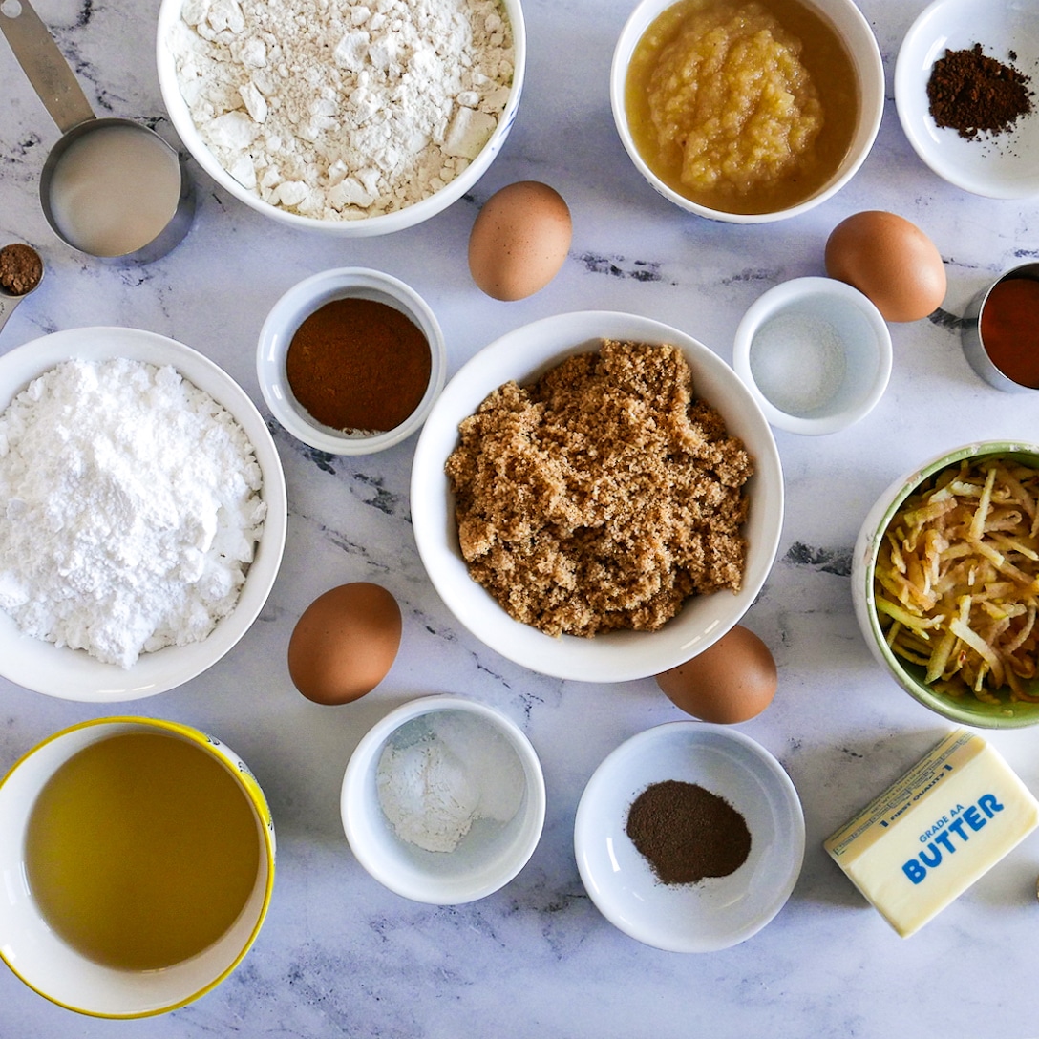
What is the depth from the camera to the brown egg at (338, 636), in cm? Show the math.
Edges: (346, 583), (345, 703)
True size across the view ≈ 5.1 cm
Size in the image = √((346 − 345)² + (703 − 583)²) = 120 px
Focal length ≈ 1650 px
Depth = focal length × true size ÷ size in the image = 1650 × 5.1 ÷ 120 = 70.1 cm
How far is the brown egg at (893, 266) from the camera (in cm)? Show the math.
Edges: (837, 225), (940, 304)
True size across the view ≈ 5.6 cm
Size in the image = √((940 − 837)² + (304 − 225)²) = 130 px
Depth = focal length × true size ÷ size in the image = 1650 × 5.6 ÷ 130 = 71.1 cm
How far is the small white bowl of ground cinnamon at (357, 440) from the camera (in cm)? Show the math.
Edges: (256, 360), (445, 360)
True size across the view ≈ 8.1 cm
Size in the image = 445 − 256 = 189 px
Depth = focal length × true size ÷ size in the image = 1650 × 8.1 ÷ 189 = 70.7 cm
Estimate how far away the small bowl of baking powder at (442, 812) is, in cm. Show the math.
Edges: (442, 694), (442, 904)
True size across the view ≈ 9.2 cm
Size in the image = 904 − 694 = 210 px
Depth = focal length × true size ÷ size in the image = 1650 × 9.2 ÷ 210 = 72.3 cm
